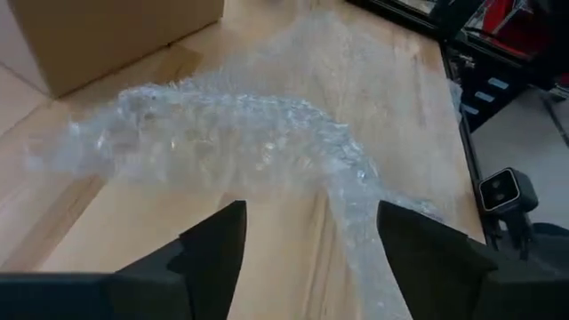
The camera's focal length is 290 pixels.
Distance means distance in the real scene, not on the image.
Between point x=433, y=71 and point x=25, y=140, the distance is 605 mm.
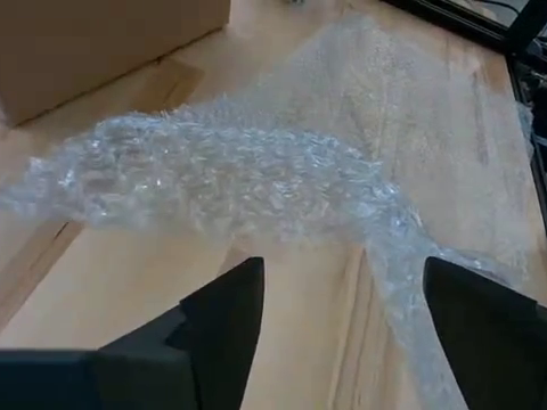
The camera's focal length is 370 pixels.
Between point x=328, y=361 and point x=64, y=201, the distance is 209 mm.
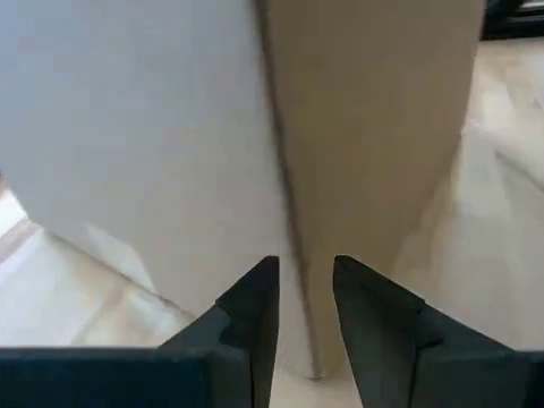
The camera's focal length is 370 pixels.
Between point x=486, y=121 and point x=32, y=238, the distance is 397 mm.
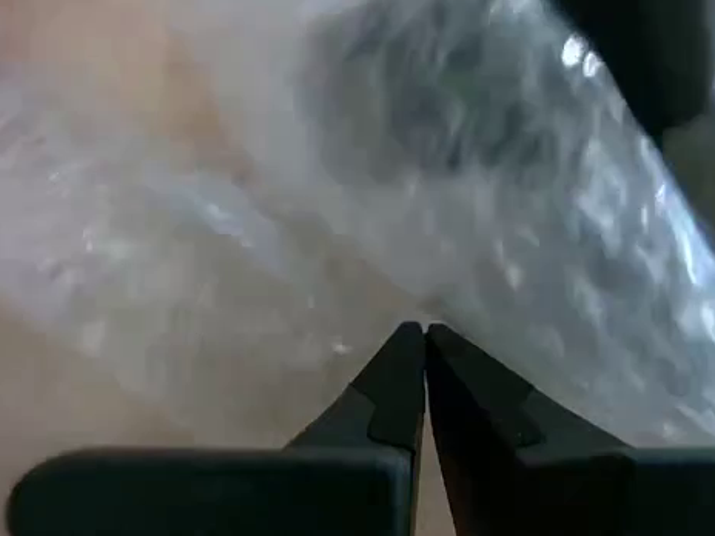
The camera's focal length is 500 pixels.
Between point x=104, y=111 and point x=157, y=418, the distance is 68 mm.
